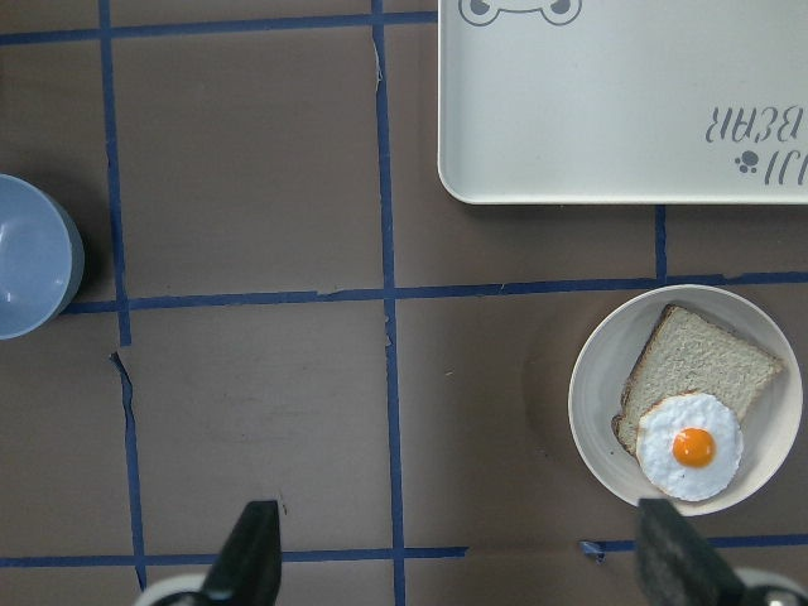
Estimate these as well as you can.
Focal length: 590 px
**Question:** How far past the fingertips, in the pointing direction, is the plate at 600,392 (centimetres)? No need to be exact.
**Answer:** about 35 centimeters

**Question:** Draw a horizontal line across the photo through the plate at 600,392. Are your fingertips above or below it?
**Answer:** below

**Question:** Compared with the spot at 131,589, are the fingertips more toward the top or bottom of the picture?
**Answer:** top

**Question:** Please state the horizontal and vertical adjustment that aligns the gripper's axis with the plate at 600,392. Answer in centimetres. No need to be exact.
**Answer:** 15 centimeters to the right; 6 centimeters down

